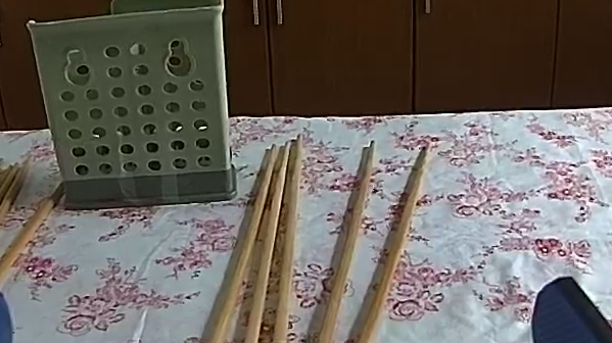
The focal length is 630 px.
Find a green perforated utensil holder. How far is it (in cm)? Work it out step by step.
Pixel: (133, 82)
Opposite edges: (45, 106), (226, 93)
Span in pixels = √((226 - 45)² + (106 - 93)²) = 181 px
Physical span ≈ 12.6 cm
Distance from the camera = focal length · physical span / span in pixels = 630 · 12.6 / 181 = 43.9 cm
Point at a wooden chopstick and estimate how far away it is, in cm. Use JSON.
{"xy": [213, 340], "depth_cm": 30.1}
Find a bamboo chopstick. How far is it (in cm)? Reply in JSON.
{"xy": [366, 331], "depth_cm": 29.8}
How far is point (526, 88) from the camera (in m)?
1.63
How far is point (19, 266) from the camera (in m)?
0.37
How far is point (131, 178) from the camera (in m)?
0.44
